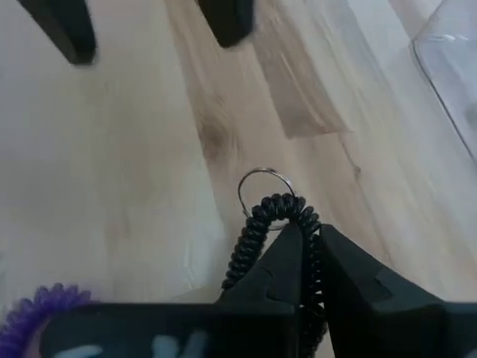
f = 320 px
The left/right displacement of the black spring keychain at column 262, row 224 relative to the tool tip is 1.6 cm to the left.
